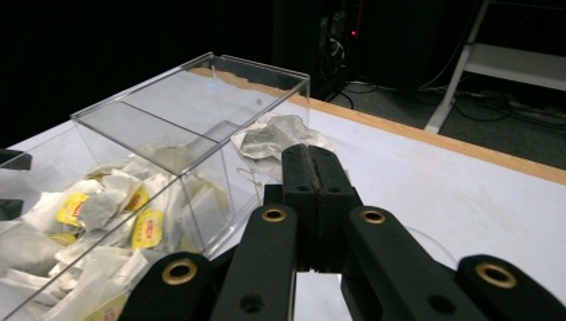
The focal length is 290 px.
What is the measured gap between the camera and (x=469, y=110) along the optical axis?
1752 mm

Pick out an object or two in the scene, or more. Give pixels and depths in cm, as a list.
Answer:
- box [256,66]: 34.8 cm
- crumpled tea bag [276,137]: 14.0 cm

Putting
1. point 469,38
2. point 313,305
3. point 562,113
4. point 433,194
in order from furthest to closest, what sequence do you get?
point 562,113 → point 469,38 → point 433,194 → point 313,305

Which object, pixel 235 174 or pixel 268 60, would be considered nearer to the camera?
pixel 235 174

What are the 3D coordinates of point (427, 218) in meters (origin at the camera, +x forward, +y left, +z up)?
(0.307, -0.154, -0.062)

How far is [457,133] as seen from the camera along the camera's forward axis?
157.5 centimetres

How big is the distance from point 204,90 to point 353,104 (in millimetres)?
1507

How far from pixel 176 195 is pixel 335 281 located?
0.508 ft

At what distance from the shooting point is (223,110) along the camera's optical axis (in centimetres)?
44.0

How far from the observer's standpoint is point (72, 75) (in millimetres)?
954

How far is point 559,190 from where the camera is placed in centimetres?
33.1

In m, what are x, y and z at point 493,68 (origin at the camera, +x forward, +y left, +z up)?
(1.444, -1.058, 0.458)

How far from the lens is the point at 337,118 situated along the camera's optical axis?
0.458 metres

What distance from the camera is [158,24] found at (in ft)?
3.792

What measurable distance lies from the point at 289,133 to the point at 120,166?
0.715 feet

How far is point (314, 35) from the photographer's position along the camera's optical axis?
4.783ft

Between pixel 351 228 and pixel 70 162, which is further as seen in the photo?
pixel 70 162

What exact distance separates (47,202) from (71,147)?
2.29 inches
